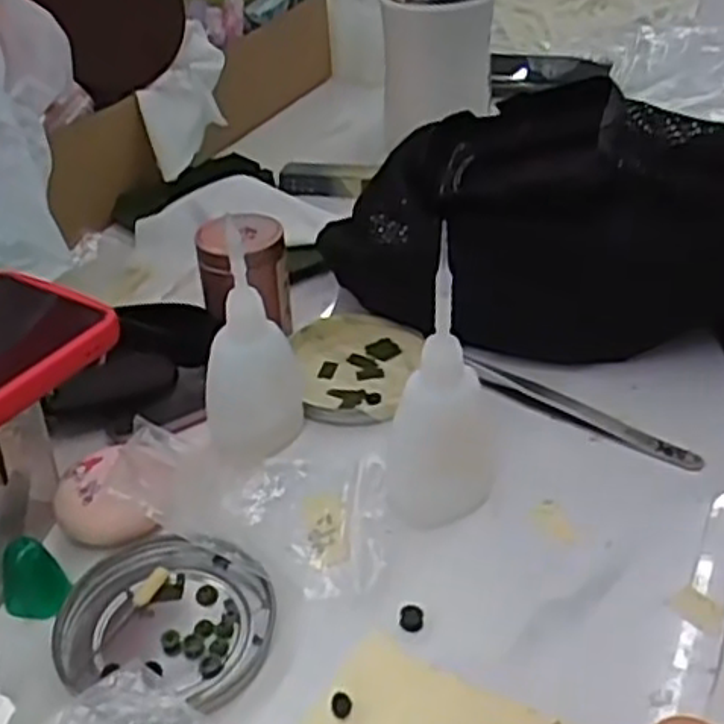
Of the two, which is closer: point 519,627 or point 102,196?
point 519,627

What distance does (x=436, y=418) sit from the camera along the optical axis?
1.158 ft

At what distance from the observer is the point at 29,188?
482 mm

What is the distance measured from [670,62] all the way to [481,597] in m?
0.473

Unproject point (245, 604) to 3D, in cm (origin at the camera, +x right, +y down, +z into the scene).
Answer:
(-4.4, 9.2, 34.7)

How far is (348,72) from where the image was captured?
0.826 m

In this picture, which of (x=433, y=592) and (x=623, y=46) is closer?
(x=433, y=592)

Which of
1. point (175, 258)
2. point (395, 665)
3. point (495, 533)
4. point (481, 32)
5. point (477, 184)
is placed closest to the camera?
point (395, 665)

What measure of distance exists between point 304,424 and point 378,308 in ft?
0.282

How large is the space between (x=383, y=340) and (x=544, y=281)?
0.090 m

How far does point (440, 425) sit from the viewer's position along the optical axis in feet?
1.168

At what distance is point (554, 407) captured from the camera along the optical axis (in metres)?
0.430

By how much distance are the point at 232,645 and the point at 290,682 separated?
0.028 meters

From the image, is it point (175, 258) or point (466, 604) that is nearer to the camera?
point (466, 604)

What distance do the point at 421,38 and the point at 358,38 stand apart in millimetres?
174

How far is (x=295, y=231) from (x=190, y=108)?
0.130m

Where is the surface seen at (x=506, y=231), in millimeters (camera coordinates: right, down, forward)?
(67, -61, 427)

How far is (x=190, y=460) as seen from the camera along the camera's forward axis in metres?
0.395

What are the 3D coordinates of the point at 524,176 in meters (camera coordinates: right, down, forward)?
(0.073, -0.084, 0.414)

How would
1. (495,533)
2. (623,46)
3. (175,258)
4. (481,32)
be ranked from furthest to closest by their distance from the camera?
(623,46), (481,32), (175,258), (495,533)

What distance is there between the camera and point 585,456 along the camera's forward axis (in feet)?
1.349

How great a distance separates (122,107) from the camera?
578mm

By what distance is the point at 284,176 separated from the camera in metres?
0.632
